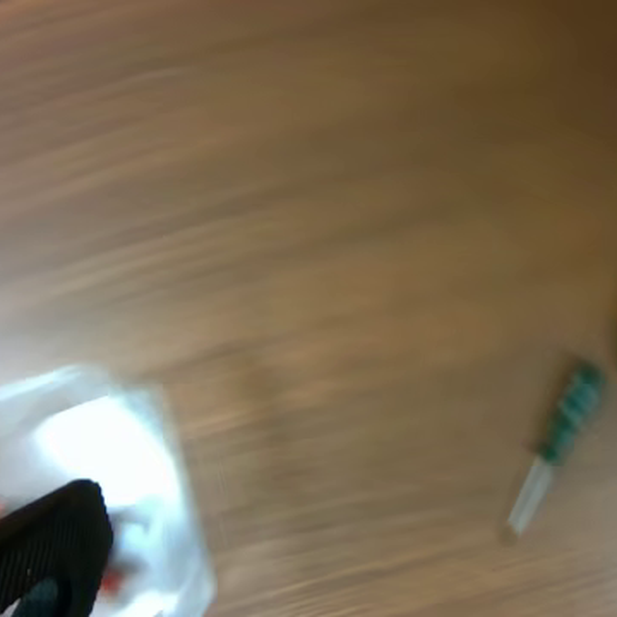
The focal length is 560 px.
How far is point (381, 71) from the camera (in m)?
0.436
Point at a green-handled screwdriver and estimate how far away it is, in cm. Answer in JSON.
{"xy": [578, 403], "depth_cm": 39.6}
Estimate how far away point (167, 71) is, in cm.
44.3
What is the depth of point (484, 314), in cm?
40.7
